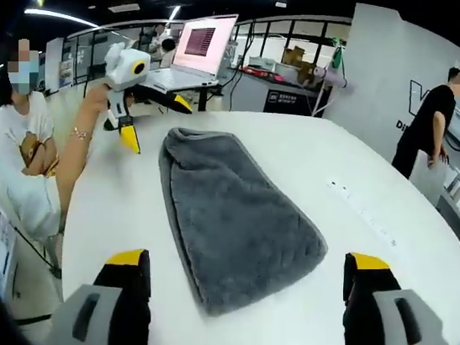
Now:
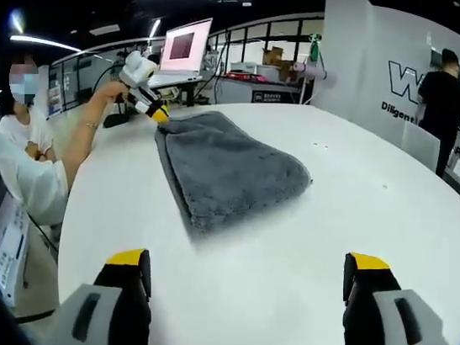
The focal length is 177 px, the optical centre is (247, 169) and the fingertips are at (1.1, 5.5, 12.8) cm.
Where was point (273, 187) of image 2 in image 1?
[289, 266]
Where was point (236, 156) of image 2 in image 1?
[250, 215]
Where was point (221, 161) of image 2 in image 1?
[233, 221]
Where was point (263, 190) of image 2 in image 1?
[277, 269]
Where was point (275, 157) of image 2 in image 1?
[294, 223]
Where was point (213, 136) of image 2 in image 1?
[227, 182]
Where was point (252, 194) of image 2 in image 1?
[264, 273]
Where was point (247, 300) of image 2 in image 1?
out of view
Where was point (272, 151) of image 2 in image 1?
[291, 213]
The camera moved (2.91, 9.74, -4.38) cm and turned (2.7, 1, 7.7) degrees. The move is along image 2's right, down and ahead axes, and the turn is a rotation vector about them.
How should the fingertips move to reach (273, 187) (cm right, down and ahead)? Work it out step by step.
In image 1: (289, 266)
Lens distortion: too large to triangulate
Estimated depth ≈ 22.7 cm
Right of the camera = (x − centre x) × depth / focal length = (273 − 247) × 22.7 / 177 = 3.3 cm
Down from the camera = (y − centre y) × depth / focal length = (187 − 169) × 22.7 / 177 = 2.3 cm
From the fingertips = (right, down, depth) − fingertips = (3.3, 2.3, 22.7) − (1.1, 5.5, 12.8) = (2.2, -3.2, 9.9) cm
Between the fingers? no
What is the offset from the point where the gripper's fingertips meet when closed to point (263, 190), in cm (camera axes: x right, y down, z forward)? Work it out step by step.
In image 1: (277, 269)
Lens distortion: too large to triangulate
Estimated depth ≈ 22.0 cm
Right of the camera = (x − centre x) × depth / focal length = (263 − 247) × 22.0 / 177 = 2.0 cm
Down from the camera = (y − centre y) × depth / focal length = (190 − 169) × 22.0 / 177 = 2.6 cm
From the fingertips = (right, down, depth) − fingertips = (2.0, 2.6, 22.0) − (1.1, 5.5, 12.8) = (0.9, -2.9, 9.2) cm
Between the fingers? no
